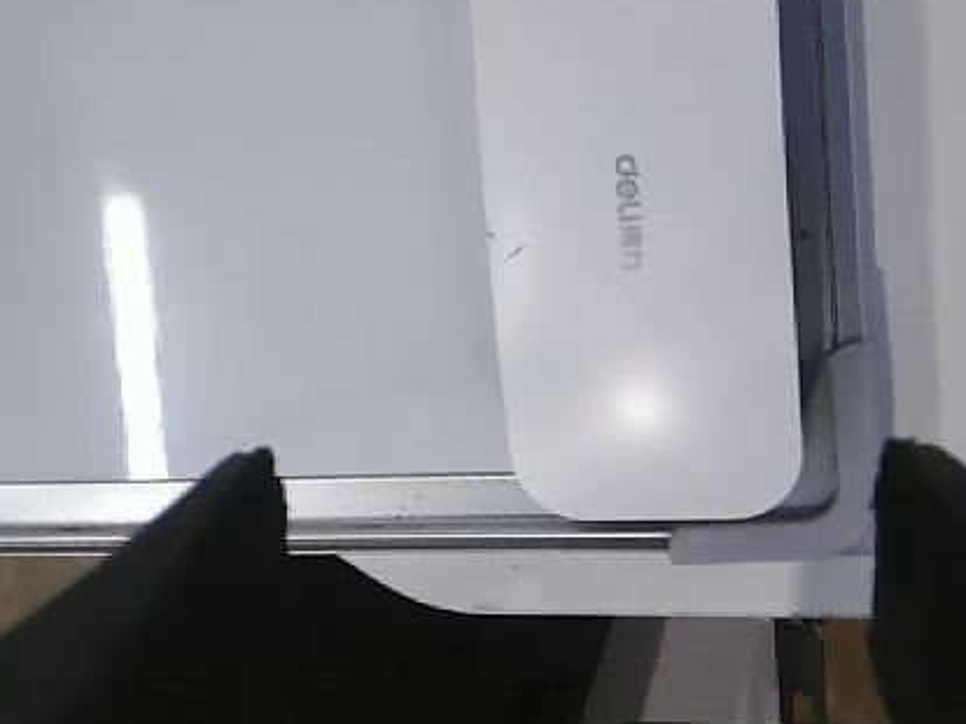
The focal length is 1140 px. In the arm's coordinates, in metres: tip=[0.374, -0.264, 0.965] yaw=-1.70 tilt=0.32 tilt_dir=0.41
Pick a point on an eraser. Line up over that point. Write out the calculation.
Eraser: pixel (635, 185)
Where the gripper would land: (651, 326)
Gap right in the image ≈ -0.004 m
Gap up in the image ≈ 0.028 m
Image right, in the arm's axes = (cos(yaw), sin(yaw)) = (cos(-1.70), sin(-1.70)) = (-0.129, -0.992)
Image up, in the arm's axes = (-sin(yaw), cos(yaw)) = (0.992, -0.129)
Move = gap right · image right + gap up · image up = -0.004 · (-0.129, -0.992) + 0.028 · (0.992, -0.129) = (0.028, 0.000) m
New position = tip + move = (0.374, -0.264) + (0.028, 0.000) = (0.402, -0.264) m
Distance to move = √(0.028² + 0.000²) = 0.028 m
Lined up before the move (within 0.02 m)? 0.028 ≥ 0.02, so no
